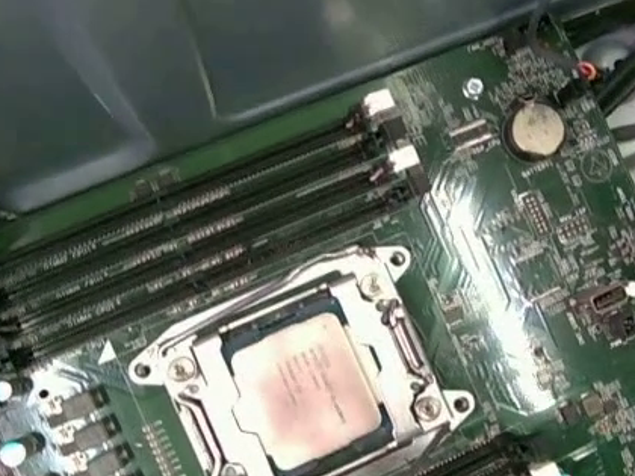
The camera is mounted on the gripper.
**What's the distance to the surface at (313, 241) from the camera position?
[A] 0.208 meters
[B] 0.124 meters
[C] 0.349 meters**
A

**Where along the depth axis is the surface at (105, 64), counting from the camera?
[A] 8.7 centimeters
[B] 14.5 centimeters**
B

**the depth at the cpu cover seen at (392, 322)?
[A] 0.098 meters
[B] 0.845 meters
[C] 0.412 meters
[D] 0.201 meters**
D

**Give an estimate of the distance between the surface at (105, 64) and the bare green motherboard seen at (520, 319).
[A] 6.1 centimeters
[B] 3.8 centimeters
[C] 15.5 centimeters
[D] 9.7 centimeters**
C

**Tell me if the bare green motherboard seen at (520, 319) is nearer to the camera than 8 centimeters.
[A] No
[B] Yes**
A

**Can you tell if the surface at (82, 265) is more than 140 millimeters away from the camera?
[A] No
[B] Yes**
B

